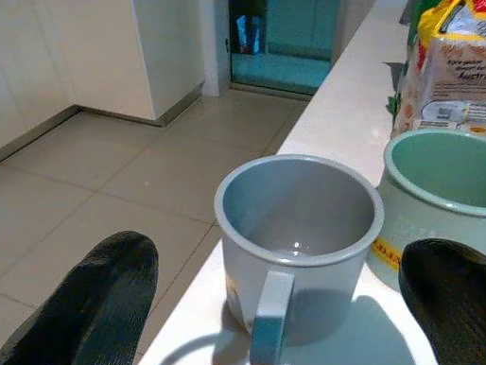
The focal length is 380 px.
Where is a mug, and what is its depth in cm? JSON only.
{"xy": [301, 217], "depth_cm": 24.1}
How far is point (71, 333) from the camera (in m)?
0.062
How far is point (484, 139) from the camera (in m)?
0.230
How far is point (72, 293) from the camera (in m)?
0.068
